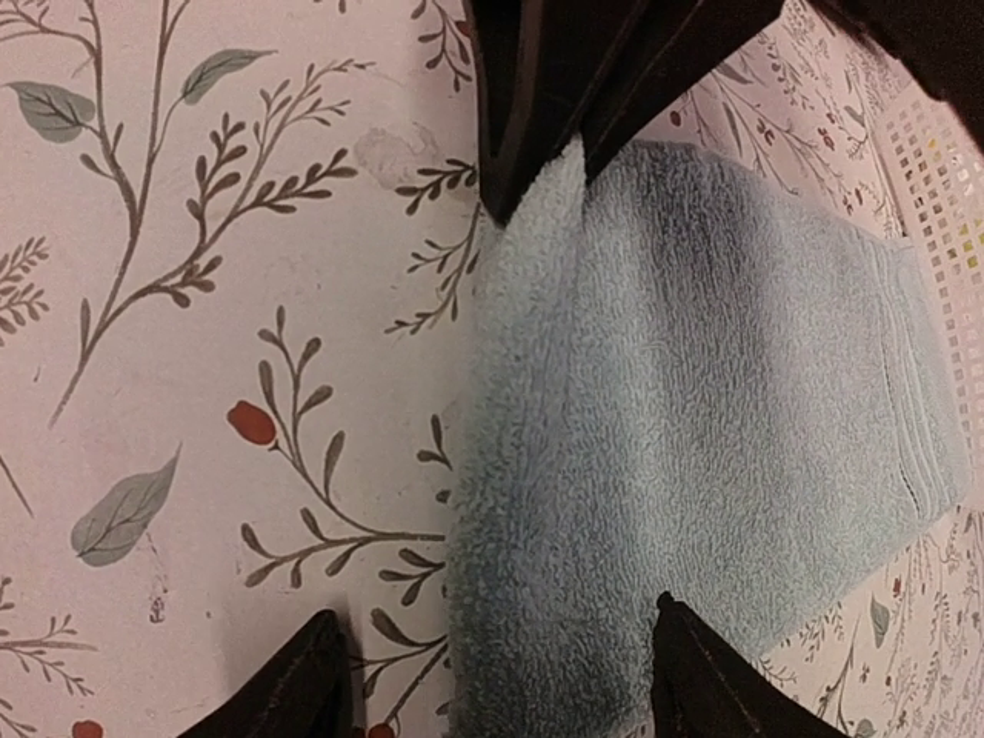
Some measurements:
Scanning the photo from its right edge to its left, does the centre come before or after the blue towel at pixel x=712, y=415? after
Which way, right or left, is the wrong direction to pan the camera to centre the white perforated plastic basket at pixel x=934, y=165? left
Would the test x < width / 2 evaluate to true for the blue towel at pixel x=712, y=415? no
